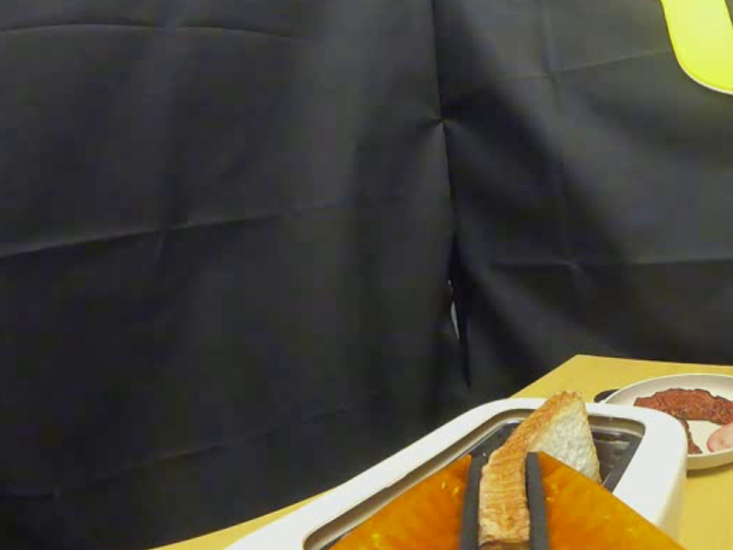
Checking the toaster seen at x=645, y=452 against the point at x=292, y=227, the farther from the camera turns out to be the point at x=292, y=227.
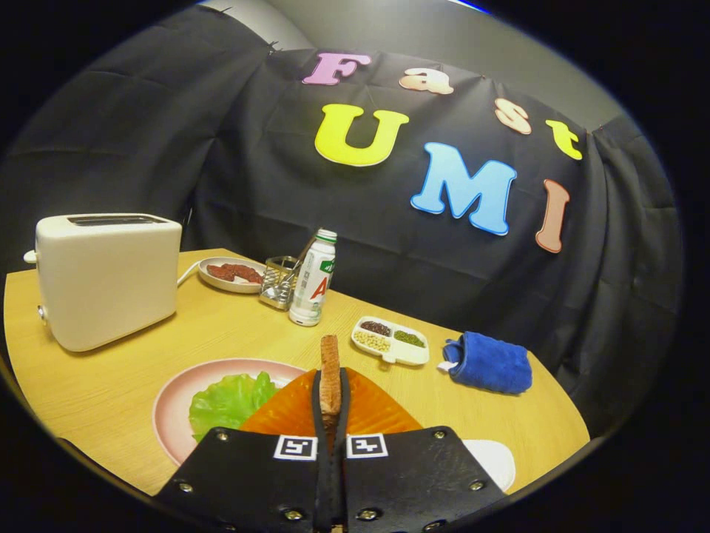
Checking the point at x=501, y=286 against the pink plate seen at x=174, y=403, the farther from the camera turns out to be the point at x=501, y=286.
